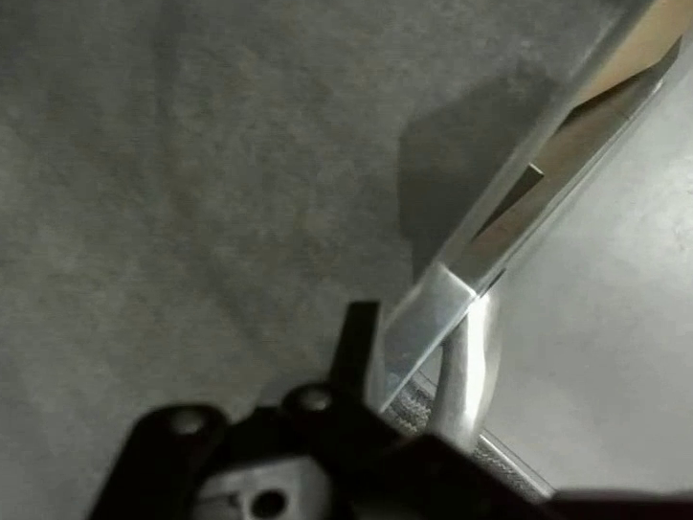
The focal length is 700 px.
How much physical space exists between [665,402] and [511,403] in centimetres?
26.9

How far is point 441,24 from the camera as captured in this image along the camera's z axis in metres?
0.16

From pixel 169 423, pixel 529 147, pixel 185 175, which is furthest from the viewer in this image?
pixel 185 175

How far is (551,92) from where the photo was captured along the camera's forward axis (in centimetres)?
14.9

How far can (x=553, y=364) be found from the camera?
113.1cm

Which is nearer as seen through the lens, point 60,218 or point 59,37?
point 59,37

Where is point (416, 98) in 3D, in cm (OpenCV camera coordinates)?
(1.7, -3.9, 16.6)

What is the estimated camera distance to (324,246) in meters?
0.19

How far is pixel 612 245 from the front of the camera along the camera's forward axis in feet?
3.30

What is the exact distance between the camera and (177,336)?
23.4 centimetres

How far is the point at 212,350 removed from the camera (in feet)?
0.75

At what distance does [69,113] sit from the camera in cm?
22.8

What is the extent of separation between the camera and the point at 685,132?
896 millimetres

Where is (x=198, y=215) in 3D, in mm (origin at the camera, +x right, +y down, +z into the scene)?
(-42, -13, 213)

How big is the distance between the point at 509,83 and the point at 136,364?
161mm

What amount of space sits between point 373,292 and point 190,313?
6.7 cm

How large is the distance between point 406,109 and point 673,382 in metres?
1.00

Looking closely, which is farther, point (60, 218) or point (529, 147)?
point (60, 218)

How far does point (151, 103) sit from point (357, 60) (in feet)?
0.23

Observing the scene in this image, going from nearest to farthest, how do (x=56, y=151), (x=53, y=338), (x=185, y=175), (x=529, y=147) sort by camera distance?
(x=529, y=147) < (x=185, y=175) < (x=56, y=151) < (x=53, y=338)

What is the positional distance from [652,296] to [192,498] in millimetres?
1014

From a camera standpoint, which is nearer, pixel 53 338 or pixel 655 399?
pixel 53 338

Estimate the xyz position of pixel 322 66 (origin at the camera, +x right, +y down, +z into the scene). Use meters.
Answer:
(-0.006, -0.048, 0.177)
